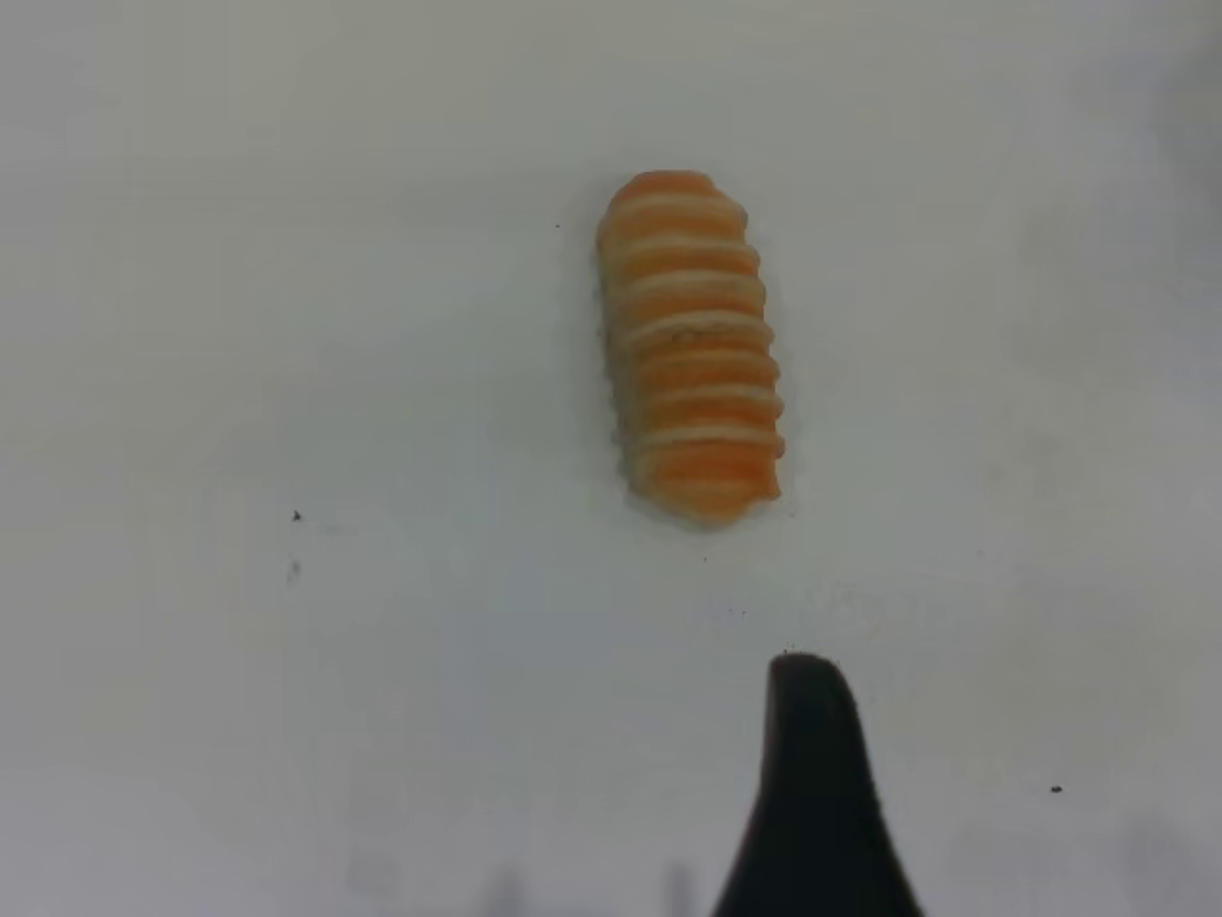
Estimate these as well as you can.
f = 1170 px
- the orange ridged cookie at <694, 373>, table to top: 4.1 centimetres
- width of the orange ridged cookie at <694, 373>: 6.2 centimetres
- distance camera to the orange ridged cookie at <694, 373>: 43.2 centimetres
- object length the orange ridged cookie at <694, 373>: 14.5 centimetres
